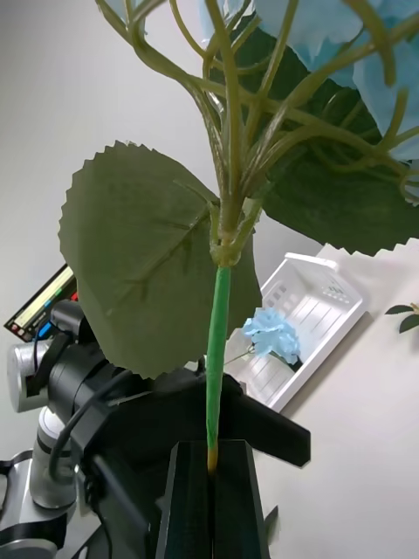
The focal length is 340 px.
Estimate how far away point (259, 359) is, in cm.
87.6
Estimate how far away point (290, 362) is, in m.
0.732
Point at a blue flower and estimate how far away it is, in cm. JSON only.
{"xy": [272, 336], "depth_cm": 72.4}
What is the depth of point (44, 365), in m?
0.285
